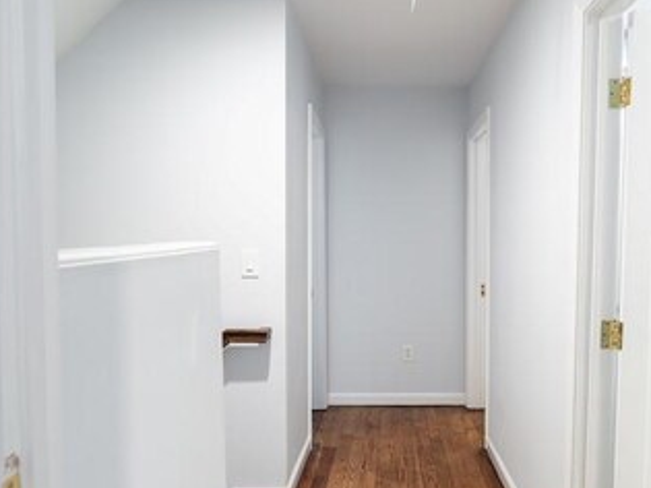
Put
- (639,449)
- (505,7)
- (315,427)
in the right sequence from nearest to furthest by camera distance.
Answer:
1. (639,449)
2. (505,7)
3. (315,427)

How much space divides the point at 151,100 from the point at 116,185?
1.41 feet

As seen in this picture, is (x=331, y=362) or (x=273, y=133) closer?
(x=273, y=133)

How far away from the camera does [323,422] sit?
11.3 ft

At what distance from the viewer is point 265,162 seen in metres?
2.33

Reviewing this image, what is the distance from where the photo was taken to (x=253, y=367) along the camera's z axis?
243 cm

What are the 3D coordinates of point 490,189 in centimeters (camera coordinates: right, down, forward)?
(102, -33, 276)

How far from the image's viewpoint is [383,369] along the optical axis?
3.69 m

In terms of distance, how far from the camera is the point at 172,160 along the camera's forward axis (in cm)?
240

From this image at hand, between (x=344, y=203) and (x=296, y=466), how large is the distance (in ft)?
5.95

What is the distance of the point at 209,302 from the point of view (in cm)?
145

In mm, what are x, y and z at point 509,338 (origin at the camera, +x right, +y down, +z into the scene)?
(941, 467, 2307)

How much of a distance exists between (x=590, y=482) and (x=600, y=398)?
282 mm

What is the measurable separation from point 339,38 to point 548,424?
2.28m

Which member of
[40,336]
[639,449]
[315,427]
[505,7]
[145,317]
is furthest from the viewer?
[315,427]

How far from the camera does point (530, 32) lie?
1.94m

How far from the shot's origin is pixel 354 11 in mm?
2410

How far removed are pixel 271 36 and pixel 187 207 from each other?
898 mm

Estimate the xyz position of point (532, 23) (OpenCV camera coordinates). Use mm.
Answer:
(902, -952, 1906)

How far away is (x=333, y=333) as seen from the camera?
12.3 feet

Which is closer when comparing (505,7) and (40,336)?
(40,336)

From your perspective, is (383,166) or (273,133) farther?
(383,166)

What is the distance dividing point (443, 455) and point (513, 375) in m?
0.89
